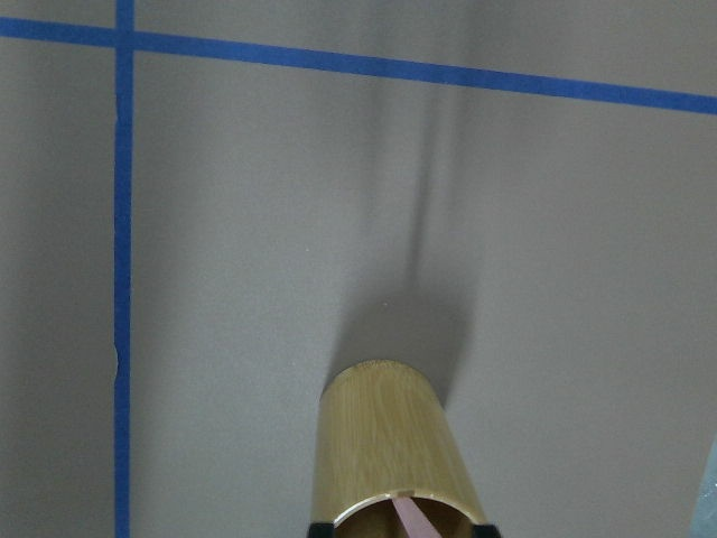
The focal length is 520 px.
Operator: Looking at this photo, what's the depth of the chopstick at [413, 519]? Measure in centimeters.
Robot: 19.2 cm
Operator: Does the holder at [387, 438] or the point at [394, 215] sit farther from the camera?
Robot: the point at [394, 215]
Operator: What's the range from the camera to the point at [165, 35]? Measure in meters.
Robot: 0.288 m
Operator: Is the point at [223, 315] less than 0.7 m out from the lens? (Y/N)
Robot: Y
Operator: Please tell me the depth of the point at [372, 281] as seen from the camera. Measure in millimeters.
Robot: 323 mm
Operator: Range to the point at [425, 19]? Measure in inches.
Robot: 11.5 in
